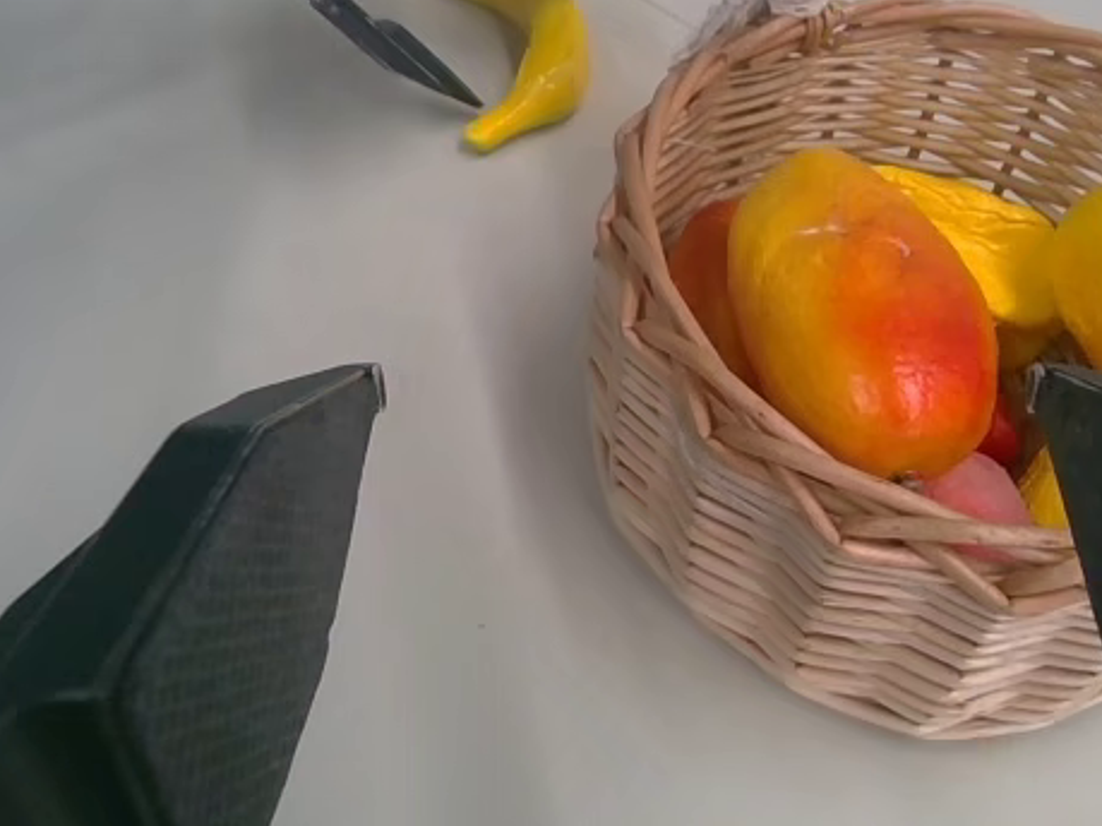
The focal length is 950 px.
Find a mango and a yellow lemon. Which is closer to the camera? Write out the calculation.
Mango: at (858, 306), depth ≈ 21.5 cm
Yellow lemon: at (997, 234), depth ≈ 29.0 cm
Comparison: 21.5 < 29.0
Answer: mango
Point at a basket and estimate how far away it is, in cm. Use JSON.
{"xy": [827, 570], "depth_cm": 19.7}
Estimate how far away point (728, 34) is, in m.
0.28
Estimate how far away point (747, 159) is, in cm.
30.0
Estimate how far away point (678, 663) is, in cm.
25.6
